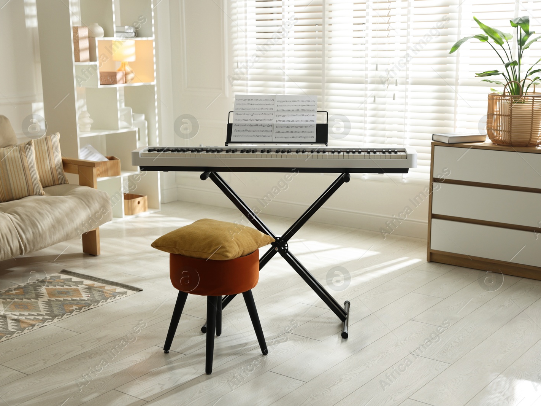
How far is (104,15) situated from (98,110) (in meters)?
0.75

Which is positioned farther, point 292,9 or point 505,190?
point 292,9

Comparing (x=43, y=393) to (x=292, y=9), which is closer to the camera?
(x=43, y=393)

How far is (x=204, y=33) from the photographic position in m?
5.13

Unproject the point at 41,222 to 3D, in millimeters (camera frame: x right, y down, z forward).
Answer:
(-1323, 112, 3365)

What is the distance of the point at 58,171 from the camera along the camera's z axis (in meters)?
3.94

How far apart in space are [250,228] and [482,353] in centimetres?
113

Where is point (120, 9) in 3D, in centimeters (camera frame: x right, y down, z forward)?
(-127, -163, 494)

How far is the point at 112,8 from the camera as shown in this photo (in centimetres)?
445

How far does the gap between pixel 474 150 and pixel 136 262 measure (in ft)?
7.30

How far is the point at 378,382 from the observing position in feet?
7.50

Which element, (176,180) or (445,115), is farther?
(176,180)

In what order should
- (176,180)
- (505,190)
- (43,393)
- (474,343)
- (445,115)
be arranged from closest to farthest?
(43,393) → (474,343) → (505,190) → (445,115) → (176,180)

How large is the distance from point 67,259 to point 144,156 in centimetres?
148

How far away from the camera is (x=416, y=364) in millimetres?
2430

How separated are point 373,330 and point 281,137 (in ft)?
3.31

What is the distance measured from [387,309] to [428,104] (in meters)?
1.79

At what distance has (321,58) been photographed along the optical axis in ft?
15.2

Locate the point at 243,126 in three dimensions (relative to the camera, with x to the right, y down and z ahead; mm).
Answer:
(-126, -361, 2774)

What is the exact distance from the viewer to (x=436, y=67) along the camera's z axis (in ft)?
13.5

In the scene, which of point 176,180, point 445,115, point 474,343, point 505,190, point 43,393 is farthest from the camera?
point 176,180

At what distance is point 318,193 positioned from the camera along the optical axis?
4.79m

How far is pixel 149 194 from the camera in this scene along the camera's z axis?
513 cm
